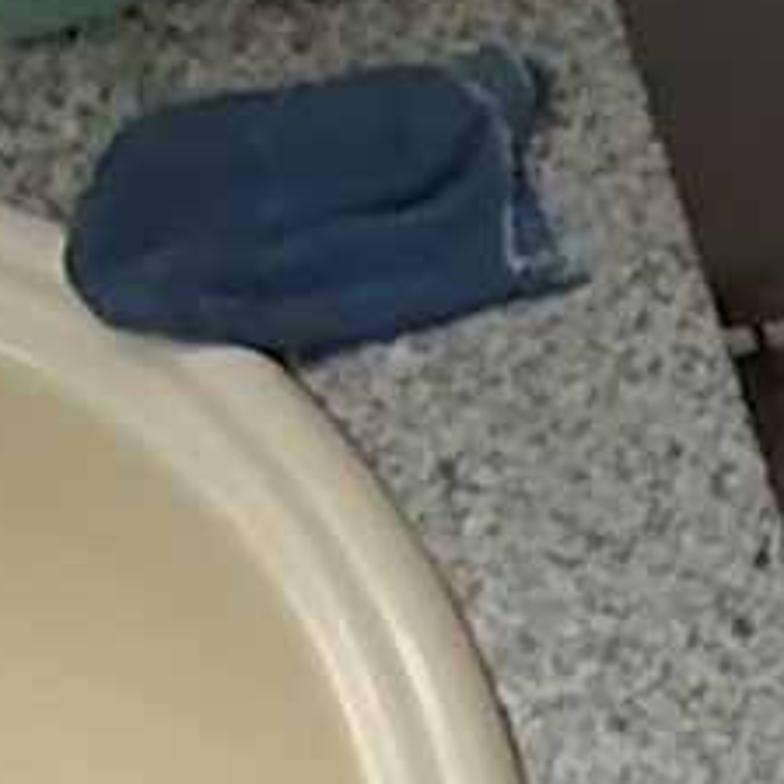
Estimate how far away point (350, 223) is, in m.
0.607
